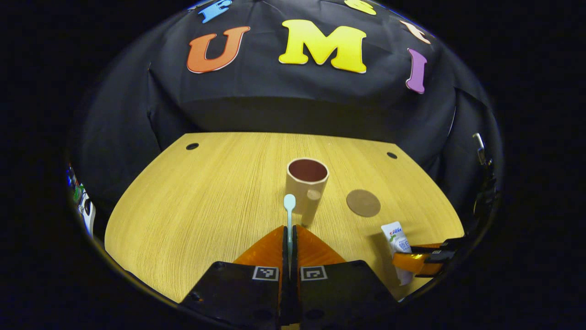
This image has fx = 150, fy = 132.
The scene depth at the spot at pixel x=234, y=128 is 561 millimetres.
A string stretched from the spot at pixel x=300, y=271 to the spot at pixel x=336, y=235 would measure 200 millimetres.
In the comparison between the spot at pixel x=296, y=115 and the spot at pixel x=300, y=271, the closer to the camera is the spot at pixel x=300, y=271.
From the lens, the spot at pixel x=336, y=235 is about 237 millimetres away.
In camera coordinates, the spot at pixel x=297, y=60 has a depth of 408 millimetres.
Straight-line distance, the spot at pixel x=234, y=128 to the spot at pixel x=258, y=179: 346 millimetres.
